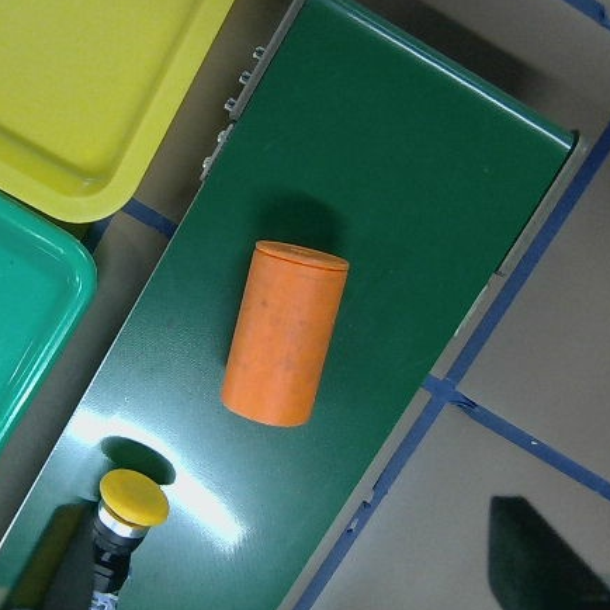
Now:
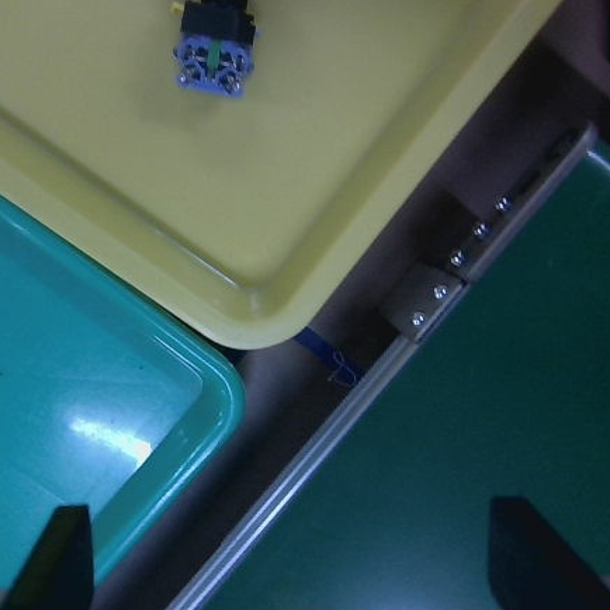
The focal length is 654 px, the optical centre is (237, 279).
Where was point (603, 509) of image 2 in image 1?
[393, 307]
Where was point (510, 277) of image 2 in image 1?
[269, 110]
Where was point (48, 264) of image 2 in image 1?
out of view
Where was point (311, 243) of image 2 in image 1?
[132, 128]
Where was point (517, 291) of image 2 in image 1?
[278, 121]
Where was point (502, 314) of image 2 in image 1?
[269, 142]
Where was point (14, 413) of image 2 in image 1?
out of view
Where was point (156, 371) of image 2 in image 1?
[24, 263]
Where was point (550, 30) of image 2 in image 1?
out of view
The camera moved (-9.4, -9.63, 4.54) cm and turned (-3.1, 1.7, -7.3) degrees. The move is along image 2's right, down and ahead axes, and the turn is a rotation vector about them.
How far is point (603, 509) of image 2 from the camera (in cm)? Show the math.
Same point in image 1: (393, 307)
Lens distortion: small
Without the rotation = (393, 307) rotated by (3.1, -1.7, 7.3) degrees = (370, 290)
Shift in x = 370 - 603 = -233 px
Pixels from centre = 370 - 237 = 133 px
Depth = (focal length * move right - pixels from centre * move ahead) / shift = (654 * (-9.4) - 133 * 4.54) / (-233) = (-6147.6 - 603.82) / (-233) = -6751.42 / (-233) = 29.0 cm
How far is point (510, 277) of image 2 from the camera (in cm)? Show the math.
Same point in image 1: (269, 110)
Lens distortion: small
Without the rotation = (269, 110) rotated by (3.1, -1.7, 7.3) degrees = (274, 76)
Shift in x = 274 - 510 = -236 px
Pixels from centre = 274 - 237 = 37 px
Depth = (focal length * move right - pixels from centre * move ahead) / shift = (654 * (-9.4) - 37 * 4.54) / (-236) = (-6147.6 - 167.98) / (-236) = -6315.58 / (-236) = 26.8 cm
